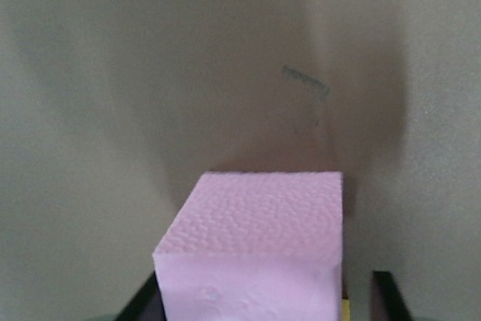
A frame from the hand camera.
the pink block near 247,259 lateral displacement from the jaws: 0.5 cm left
Image up/down needed from the gripper axis for the pink block near 247,259: up
